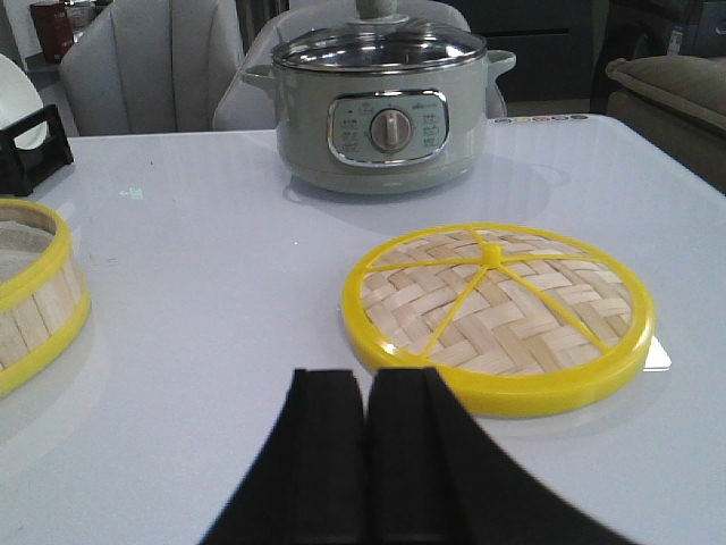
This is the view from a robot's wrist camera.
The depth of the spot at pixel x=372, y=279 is 42.7 cm.
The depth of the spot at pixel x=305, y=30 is 96.8 cm.
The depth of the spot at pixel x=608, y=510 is 27.6 cm.
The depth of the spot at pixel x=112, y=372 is 38.2 cm.
